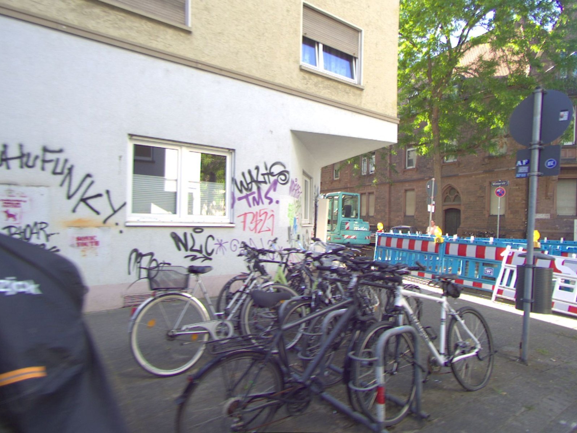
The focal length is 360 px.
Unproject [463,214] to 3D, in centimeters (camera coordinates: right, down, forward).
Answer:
(1160, -12, 2366)

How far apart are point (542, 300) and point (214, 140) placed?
20.5 feet

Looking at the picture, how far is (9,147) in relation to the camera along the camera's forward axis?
15.2 ft

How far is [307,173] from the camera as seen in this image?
10.5m

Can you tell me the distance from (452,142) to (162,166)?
1436cm

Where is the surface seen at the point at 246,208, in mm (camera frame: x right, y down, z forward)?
(-797, -139, 6723)

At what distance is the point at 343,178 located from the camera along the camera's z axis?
34.6m

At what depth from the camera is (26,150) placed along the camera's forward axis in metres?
4.72

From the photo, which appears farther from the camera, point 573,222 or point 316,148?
point 573,222

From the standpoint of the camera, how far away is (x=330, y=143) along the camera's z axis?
30.7 ft

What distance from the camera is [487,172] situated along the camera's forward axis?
22382 mm

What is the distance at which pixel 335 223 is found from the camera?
14.1 m

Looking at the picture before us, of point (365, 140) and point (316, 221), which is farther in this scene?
point (316, 221)

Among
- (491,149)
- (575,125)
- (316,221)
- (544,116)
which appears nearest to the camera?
(544,116)

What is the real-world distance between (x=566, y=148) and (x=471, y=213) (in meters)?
6.03

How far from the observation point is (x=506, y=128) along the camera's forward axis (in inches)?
162

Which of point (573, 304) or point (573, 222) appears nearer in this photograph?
point (573, 304)

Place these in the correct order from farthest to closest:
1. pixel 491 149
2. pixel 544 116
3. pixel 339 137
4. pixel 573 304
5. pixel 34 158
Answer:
pixel 491 149
pixel 339 137
pixel 573 304
pixel 34 158
pixel 544 116

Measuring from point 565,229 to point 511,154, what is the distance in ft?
66.2

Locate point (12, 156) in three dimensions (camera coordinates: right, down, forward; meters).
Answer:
(-3.66, -0.76, 4.68)

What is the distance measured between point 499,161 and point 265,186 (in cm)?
2011

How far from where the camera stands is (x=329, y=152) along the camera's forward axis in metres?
10.5

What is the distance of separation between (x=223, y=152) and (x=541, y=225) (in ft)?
67.2
